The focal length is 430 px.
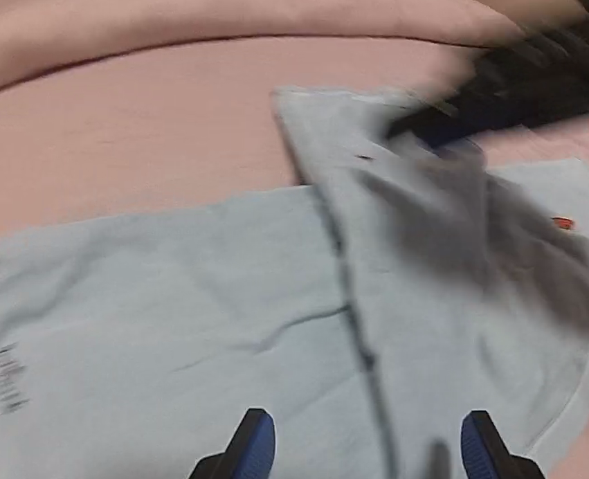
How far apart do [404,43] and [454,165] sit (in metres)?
0.370

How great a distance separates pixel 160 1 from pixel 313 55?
18.9cm

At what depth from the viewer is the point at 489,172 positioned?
30.0 centimetres

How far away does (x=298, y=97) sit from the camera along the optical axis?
35.1 cm

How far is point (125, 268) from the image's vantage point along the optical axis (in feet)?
0.591

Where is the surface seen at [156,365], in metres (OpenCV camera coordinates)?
(-0.051, 0.043, 0.143)

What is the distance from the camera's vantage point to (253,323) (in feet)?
0.549

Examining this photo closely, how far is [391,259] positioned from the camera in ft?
0.677

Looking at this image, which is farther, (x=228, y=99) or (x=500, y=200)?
(x=228, y=99)

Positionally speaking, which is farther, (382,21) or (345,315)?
(382,21)

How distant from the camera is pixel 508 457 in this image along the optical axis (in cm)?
8.0

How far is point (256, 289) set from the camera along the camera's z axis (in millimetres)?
182

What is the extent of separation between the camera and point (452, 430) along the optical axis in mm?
139

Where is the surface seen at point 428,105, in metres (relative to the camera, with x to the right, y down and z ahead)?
(0.055, -0.059, 0.169)

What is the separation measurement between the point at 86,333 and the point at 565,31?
205 millimetres

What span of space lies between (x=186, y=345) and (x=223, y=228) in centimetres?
7.2

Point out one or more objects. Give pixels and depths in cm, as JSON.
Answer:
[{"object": "pale blue pants", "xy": [130, 331], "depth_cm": 15.4}]
